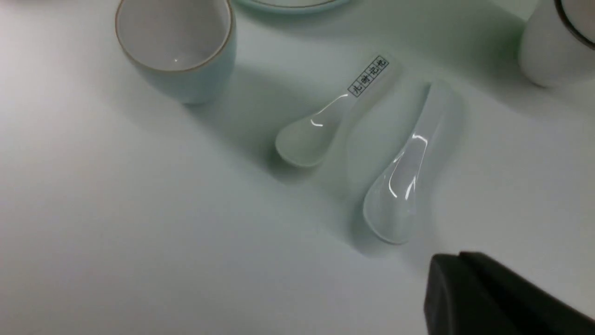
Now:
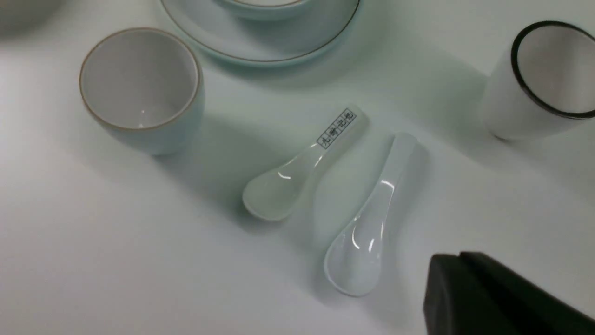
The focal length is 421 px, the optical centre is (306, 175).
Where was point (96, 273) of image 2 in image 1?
[134, 218]
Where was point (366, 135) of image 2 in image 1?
[398, 83]
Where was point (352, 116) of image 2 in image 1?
[385, 63]
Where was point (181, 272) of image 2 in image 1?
[216, 218]
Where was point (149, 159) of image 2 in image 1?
[181, 108]
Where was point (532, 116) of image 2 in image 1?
[576, 56]
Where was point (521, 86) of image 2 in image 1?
[566, 26]
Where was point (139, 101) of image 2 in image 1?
[170, 50]
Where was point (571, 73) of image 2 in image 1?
out of view
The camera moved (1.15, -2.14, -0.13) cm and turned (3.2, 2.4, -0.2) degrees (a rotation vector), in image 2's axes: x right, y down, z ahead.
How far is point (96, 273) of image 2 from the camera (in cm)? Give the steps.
Same point in image 1: (134, 218)
Lens distortion: small
With the camera's turn undone = (134, 218) rotated by (-3.2, -2.4, 0.2) degrees = (111, 242)
Parallax in y = 242 − 273 = -31 px
Pixels from centre = 242 − 175 = 67 px
Depth = (focal length × move down − pixels from centre × move ahead) ÷ parallax = (421 × (-2.14) − 67 × (-0.13)) ÷ (-31) = (-900.94 − (-8.71)) ÷ (-31) = -892.23 ÷ (-31) = 28.8 cm
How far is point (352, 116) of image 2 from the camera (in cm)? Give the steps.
Same point in image 1: (385, 63)
Lens distortion: small
With the camera's turn undone = (385, 63) rotated by (-3.2, -2.4, 0.2) degrees = (366, 89)
Parallax in y = 89 − 116 = -27 px
Pixels from centre = 89 − 175 = -86 px
Depth = (focal length × move down − pixels from centre × move ahead) ÷ parallax = (421 × (-2.14) − (-86) × (-0.13)) ÷ (-27) = (-900.94 − 11.18) ÷ (-27) = -912.12 ÷ (-27) = 33.8 cm
